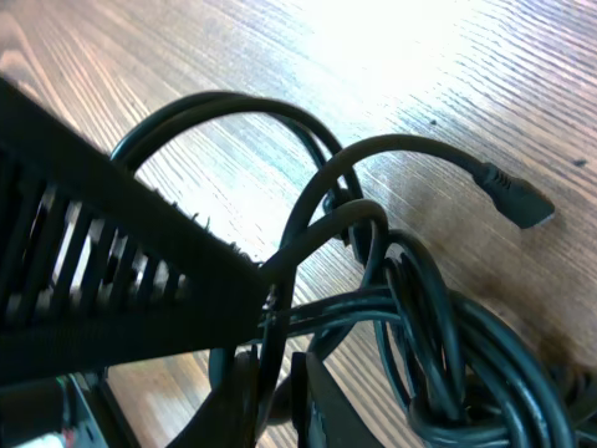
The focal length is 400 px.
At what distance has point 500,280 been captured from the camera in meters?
0.186

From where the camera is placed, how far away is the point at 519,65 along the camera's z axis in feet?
0.595

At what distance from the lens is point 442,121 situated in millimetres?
199

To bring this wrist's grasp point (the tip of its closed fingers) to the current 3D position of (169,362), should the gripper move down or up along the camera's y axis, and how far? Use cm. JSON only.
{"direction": "down", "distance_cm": 7.6}

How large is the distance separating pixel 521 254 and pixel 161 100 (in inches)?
10.79

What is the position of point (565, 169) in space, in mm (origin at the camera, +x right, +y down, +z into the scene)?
(111, -23, 173)

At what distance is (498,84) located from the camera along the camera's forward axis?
18.6 cm

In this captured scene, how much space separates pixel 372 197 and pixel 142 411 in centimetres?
27.3

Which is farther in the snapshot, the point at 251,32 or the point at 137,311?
the point at 251,32

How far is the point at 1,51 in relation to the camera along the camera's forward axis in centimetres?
50.1

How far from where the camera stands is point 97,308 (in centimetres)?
7.2

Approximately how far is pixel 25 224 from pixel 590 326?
198mm

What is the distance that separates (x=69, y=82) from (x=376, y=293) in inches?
16.07

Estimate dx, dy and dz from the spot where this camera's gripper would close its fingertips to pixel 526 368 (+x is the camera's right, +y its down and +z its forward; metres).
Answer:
(0.073, 0.009, 0.029)

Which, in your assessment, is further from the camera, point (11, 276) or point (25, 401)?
point (25, 401)

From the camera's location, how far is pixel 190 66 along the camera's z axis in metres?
0.299

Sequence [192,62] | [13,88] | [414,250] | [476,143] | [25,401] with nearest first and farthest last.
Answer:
[13,88] → [414,250] → [476,143] → [192,62] → [25,401]

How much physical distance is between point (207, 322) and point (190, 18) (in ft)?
0.941

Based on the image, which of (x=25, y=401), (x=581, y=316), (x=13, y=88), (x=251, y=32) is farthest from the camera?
(x=25, y=401)

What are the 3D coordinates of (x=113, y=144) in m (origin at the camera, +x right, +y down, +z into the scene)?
(-0.168, -0.072, 0.357)

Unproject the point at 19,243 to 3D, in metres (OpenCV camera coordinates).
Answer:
(-0.047, 0.003, 0.066)

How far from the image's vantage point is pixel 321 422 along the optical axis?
0.062 metres

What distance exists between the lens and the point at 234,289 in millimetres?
82

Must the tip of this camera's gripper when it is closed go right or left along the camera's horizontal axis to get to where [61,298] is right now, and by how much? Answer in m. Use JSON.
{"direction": "left", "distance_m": 0.037}

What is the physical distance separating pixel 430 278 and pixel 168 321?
0.295 feet

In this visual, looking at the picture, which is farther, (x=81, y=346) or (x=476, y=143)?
(x=476, y=143)

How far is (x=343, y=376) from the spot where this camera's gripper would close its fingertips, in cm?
14.8
